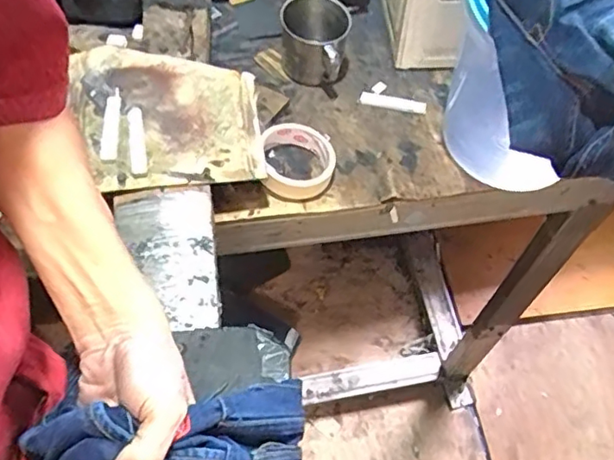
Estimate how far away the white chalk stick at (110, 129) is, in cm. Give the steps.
Endpoints: (115, 88), (108, 162)
Actual span: about 7.9 cm
Apparent span = sqrt((115 - 108)^2 + (162 - 88)^2) = 74 px
Focal length: about 580 px
Depth = focal length * actual span / apparent span = 580 * 7.9 / 74 = 61.9 cm
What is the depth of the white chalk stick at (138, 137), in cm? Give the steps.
Endpoints: (133, 107), (140, 175)
Actual span: about 7.2 cm
Apparent span = sqrt((140 - 133)^2 + (175 - 107)^2) = 68 px
Depth = focal length * actual span / apparent span = 580 * 7.2 / 68 = 61.4 cm
